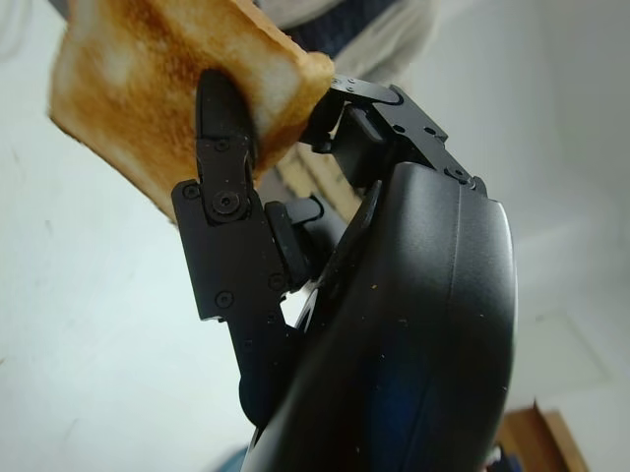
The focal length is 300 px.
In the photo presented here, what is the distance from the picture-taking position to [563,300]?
3247 millimetres

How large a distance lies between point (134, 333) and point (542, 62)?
10.710ft

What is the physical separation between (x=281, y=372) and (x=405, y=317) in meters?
0.03

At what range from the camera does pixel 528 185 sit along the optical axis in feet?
9.21

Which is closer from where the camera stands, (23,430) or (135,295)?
(23,430)

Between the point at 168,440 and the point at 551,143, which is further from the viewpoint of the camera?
the point at 551,143

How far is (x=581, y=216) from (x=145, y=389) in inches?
152.03

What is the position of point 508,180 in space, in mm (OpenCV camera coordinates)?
(1958, -481, 2816)

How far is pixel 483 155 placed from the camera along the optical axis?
2.75 meters

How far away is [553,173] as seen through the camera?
2.72 meters

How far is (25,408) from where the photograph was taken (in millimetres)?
192

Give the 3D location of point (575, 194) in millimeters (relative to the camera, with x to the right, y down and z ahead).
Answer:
(2580, -347, 2765)

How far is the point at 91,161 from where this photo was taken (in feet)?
1.04

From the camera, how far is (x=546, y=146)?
2622mm

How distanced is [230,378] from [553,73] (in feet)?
10.71

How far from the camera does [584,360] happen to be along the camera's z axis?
285.3cm

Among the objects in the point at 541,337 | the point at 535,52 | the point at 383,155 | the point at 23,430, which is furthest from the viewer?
the point at 541,337

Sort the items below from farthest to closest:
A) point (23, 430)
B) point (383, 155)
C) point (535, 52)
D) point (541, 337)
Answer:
point (541, 337) > point (535, 52) > point (23, 430) > point (383, 155)

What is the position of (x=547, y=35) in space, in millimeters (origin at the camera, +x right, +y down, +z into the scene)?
(1904, -1520, 2239)

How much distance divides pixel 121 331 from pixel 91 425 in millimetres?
76

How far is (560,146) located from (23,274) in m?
3.54

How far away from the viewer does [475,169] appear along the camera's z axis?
2.82 m
